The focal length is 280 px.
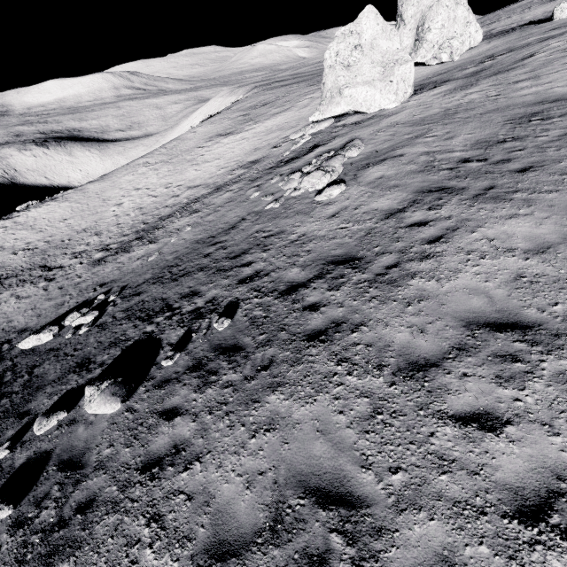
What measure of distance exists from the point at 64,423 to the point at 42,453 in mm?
739

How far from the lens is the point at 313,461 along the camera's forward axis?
14.7 ft

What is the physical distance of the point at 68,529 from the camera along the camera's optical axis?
5.05 meters

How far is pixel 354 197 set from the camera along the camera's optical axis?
36.5 ft

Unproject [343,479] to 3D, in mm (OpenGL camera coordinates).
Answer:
(877, -2877, -4156)

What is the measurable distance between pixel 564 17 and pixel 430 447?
39489 millimetres

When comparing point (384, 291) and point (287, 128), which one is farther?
point (287, 128)

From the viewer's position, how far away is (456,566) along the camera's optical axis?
3.14 m

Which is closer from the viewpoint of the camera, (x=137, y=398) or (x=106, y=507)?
(x=106, y=507)

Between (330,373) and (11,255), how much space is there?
125ft

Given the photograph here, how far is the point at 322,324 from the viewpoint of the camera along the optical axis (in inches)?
266

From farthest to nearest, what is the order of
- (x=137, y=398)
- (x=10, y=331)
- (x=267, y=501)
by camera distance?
(x=10, y=331), (x=137, y=398), (x=267, y=501)

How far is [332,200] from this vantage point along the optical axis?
1167 centimetres

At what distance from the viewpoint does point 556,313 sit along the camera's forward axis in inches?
196

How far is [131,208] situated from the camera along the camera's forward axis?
30172 millimetres

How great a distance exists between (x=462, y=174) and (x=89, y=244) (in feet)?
97.4

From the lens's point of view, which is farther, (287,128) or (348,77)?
(287,128)

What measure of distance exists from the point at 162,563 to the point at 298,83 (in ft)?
199

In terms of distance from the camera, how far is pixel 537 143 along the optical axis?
31.8ft

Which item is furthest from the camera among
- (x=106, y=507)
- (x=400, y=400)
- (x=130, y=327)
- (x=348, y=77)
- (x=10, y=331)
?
(x=348, y=77)

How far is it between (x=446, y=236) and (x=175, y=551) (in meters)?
8.51

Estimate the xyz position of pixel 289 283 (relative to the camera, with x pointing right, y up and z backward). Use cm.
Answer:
(18, 1, -868)

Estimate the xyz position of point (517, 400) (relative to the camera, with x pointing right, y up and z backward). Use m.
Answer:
(3.45, -1.71, -4.17)
